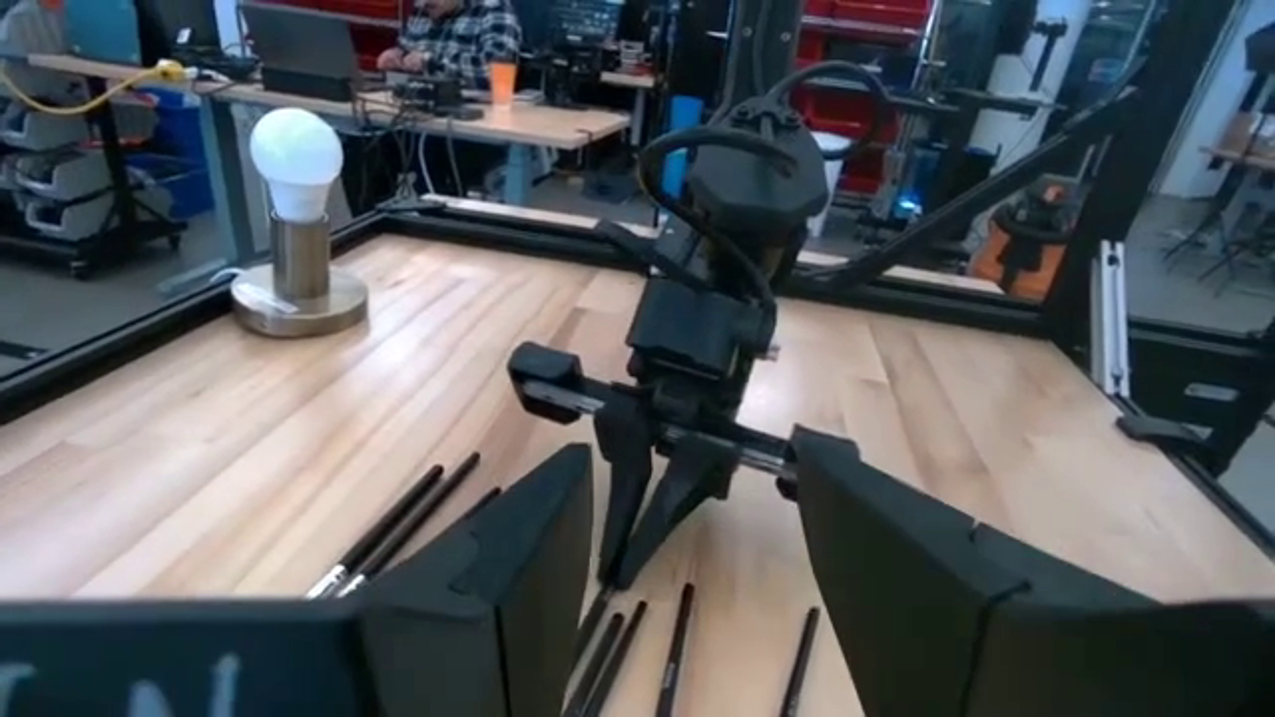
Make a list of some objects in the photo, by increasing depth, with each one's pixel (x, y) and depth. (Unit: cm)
wooden desk: [224, 459]; 35.0 cm
lamp with white bulb: [297, 156]; 44.0 cm
wooden desk: [544, 126]; 197.7 cm
laptop: [299, 50]; 198.9 cm
orange cup: [503, 74]; 213.7 cm

